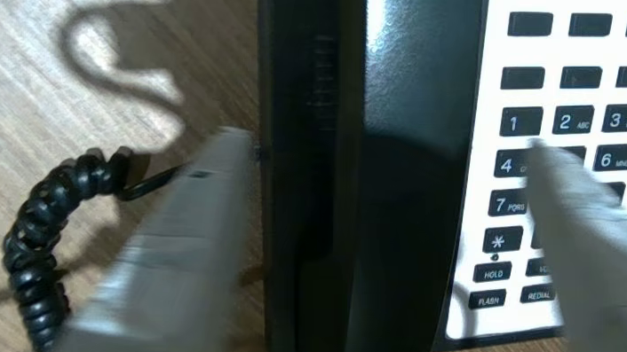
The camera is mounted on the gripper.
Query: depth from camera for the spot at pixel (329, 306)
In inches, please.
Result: 7.1
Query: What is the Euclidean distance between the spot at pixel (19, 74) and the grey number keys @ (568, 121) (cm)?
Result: 19.0
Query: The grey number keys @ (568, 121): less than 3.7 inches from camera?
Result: No.
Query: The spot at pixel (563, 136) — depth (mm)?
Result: 198
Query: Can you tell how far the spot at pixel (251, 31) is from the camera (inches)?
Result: 8.4
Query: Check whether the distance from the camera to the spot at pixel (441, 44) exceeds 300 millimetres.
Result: No.
